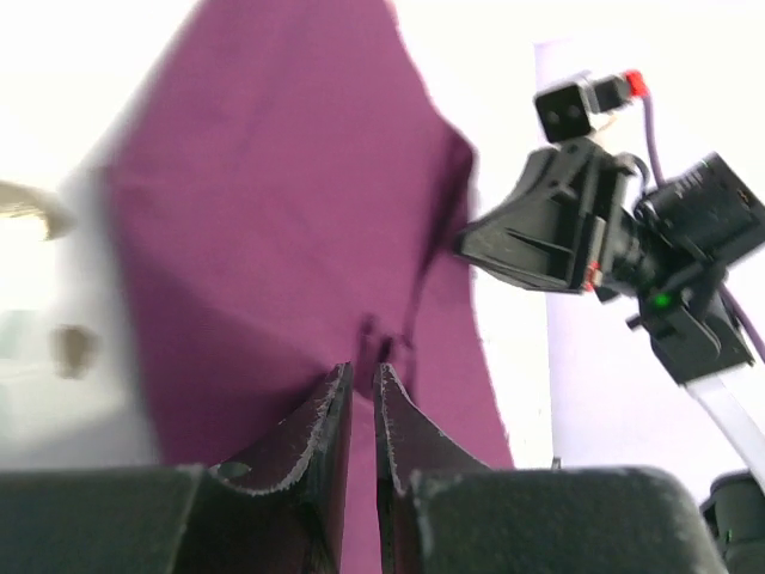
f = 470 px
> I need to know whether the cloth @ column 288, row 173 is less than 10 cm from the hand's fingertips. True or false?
True.
